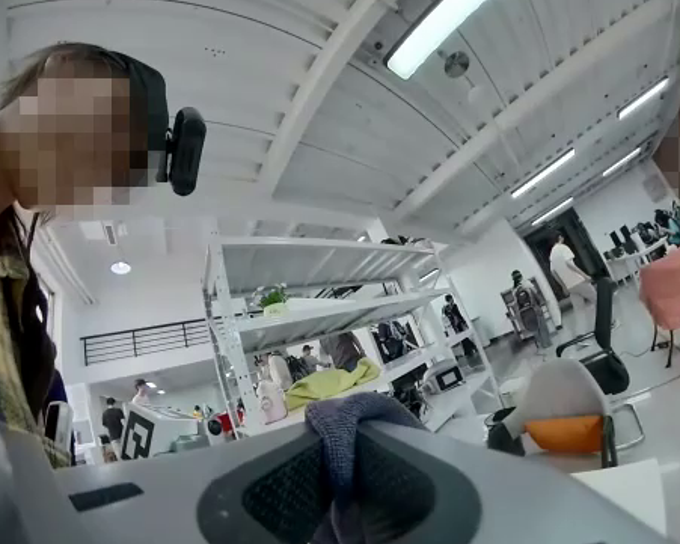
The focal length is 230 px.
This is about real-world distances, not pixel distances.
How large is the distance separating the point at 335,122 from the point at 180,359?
264.70 inches

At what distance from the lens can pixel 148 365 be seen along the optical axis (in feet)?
15.768

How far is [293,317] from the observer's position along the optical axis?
1001 millimetres

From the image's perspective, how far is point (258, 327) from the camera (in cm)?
88.0

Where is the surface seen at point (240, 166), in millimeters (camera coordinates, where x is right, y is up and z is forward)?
(-851, 930, 1849)

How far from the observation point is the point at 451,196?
11.082 feet

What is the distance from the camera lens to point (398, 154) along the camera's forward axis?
92.23 inches

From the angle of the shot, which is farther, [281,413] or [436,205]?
[436,205]

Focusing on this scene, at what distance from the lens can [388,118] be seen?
189.4 cm

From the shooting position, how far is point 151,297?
537.2cm

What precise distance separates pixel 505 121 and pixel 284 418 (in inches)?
127.98

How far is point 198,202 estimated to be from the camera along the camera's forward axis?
5.368ft

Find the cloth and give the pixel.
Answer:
(335,443)

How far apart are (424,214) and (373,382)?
326.5cm

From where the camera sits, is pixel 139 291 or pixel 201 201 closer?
pixel 201 201

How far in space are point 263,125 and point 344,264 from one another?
125.3 centimetres

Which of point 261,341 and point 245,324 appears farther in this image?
point 261,341

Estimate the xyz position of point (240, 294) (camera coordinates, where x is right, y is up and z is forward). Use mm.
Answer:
(-706, -146, 1540)
